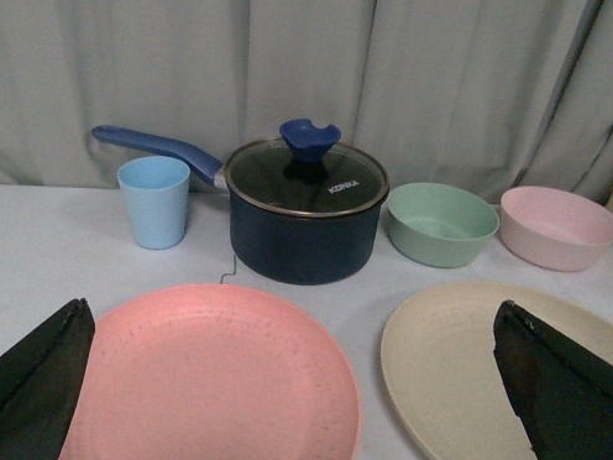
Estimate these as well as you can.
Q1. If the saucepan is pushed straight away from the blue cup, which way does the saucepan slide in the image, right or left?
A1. Right

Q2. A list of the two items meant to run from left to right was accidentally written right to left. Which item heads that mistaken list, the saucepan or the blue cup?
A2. The saucepan

